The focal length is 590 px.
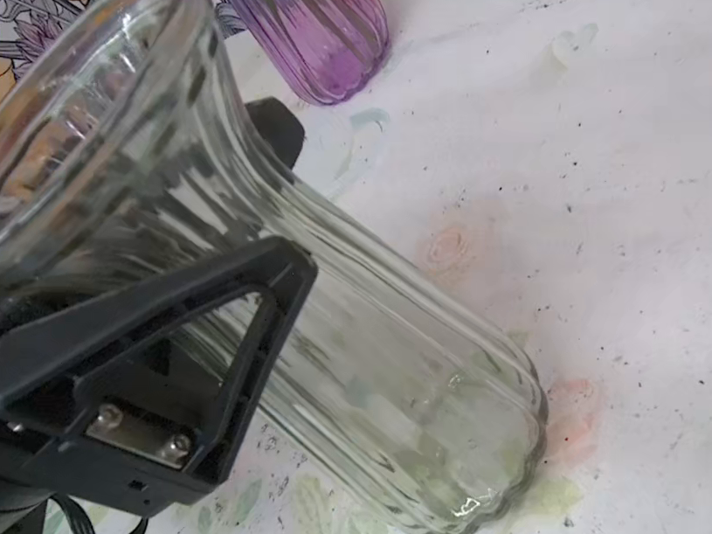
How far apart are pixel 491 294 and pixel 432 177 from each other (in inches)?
4.82

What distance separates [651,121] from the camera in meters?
0.328

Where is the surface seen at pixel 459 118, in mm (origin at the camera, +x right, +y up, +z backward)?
(80, 99, -454)

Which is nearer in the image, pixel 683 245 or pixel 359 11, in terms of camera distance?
pixel 683 245

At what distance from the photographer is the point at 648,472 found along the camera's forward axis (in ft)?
0.746

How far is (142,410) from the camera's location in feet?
0.587

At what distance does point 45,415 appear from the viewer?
0.539ft

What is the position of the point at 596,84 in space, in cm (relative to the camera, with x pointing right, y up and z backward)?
(15.4, 10.8, -37.6)

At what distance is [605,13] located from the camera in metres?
0.404

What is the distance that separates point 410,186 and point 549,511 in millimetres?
263

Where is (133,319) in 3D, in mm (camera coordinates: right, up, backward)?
(-52, -14, -162)

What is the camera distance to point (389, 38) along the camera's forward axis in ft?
1.881

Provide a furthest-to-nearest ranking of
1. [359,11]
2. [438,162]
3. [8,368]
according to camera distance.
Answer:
1. [359,11]
2. [438,162]
3. [8,368]

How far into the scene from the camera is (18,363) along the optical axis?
164 millimetres

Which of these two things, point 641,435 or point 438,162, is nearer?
point 641,435

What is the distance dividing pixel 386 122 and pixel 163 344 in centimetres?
35.7

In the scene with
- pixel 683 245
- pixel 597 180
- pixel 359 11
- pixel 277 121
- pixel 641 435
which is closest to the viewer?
pixel 277 121

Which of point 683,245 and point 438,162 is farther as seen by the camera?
point 438,162

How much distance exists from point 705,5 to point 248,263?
1.091 ft

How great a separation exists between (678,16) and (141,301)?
1.151 feet

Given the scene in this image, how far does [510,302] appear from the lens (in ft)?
1.087

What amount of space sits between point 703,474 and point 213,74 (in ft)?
0.723

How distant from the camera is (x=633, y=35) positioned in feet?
1.225
